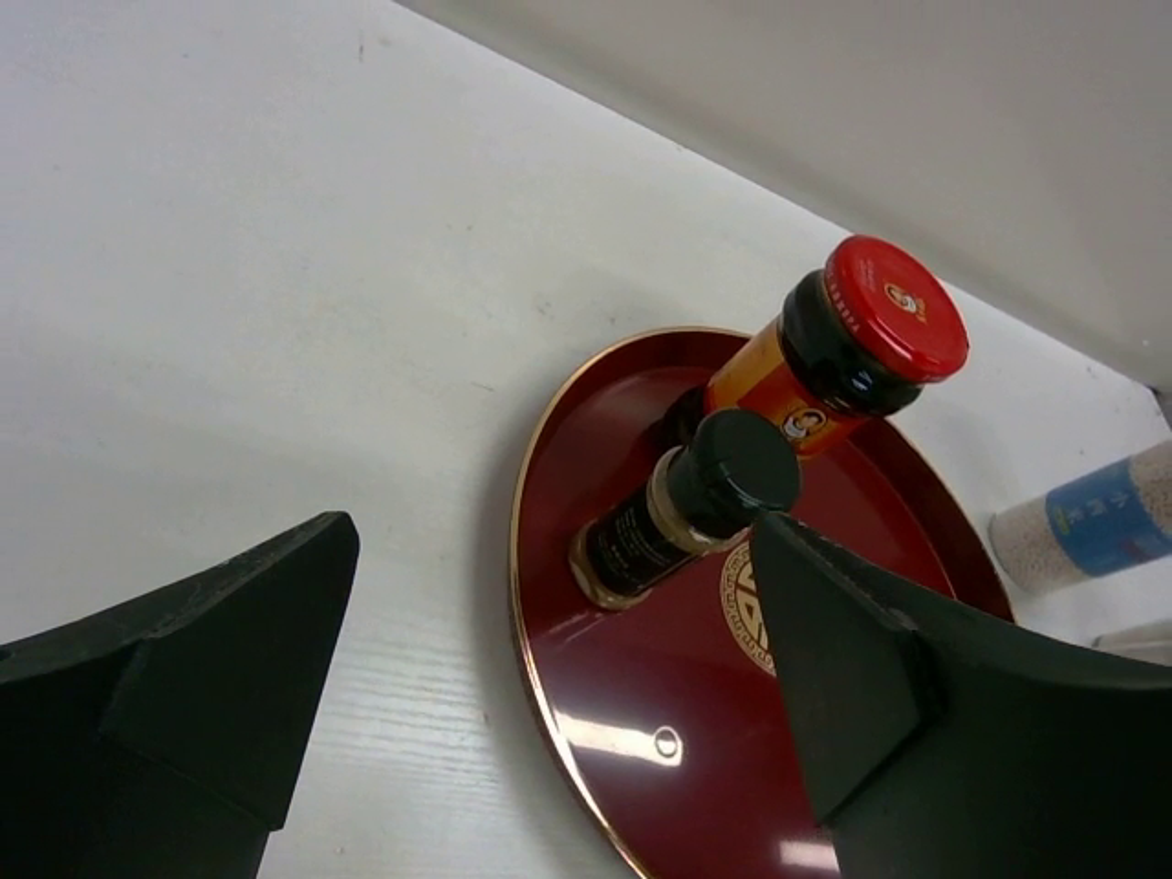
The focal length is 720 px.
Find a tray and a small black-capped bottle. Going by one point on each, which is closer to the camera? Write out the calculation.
Tray: pixel (656, 700), depth ≈ 29.4 cm
Small black-capped bottle: pixel (735, 475), depth ≈ 22.5 cm
Comparison: 22.5 < 29.4
Closer to the camera: small black-capped bottle
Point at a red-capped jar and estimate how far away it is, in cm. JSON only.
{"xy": [868, 330], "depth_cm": 25.3}
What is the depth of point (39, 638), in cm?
8.4
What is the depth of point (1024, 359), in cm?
62.0
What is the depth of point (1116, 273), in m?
0.627
